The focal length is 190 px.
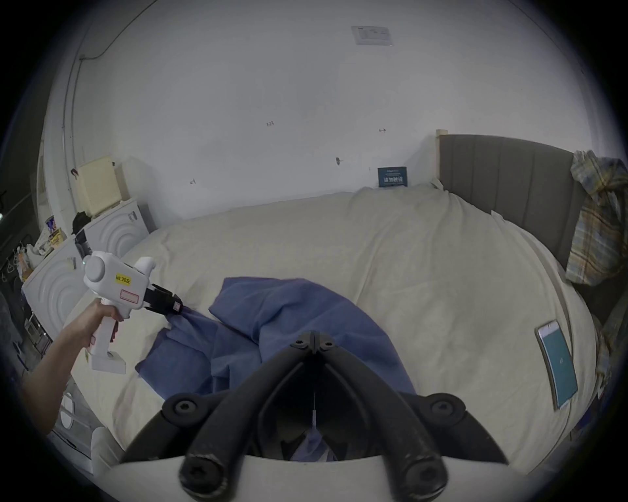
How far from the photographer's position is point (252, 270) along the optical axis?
0.446m

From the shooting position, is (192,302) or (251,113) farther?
(251,113)

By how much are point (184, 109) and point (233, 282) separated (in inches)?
50.58

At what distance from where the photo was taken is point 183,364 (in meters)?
0.228

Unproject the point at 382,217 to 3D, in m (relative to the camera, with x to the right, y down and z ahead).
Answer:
(0.223, -0.110, 0.572)

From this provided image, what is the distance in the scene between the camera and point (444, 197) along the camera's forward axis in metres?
0.650

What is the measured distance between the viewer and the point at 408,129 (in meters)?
0.812

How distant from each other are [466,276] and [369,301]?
0.696 ft

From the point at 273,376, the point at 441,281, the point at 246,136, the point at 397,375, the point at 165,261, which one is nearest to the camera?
the point at 273,376

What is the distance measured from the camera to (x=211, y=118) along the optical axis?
0.843 m

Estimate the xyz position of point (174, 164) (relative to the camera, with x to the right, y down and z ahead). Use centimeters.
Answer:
(-101.4, -62.7, 100.2)

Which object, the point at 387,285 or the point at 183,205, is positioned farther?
the point at 183,205

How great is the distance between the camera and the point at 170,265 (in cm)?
54.2

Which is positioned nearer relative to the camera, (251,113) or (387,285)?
(387,285)

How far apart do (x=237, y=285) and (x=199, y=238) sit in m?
0.498

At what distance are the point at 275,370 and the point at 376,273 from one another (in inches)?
12.60

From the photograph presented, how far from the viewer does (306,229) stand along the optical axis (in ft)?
1.969

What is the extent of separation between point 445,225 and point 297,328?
49.3 cm

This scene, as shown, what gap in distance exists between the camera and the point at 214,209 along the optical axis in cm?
116.3

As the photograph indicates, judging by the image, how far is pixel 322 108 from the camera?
31.84 inches

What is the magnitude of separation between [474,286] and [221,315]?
46.7cm

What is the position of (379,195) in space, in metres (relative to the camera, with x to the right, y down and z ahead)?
(0.300, -0.254, 0.796)

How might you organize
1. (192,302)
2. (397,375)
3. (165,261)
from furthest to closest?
(165,261) > (192,302) > (397,375)
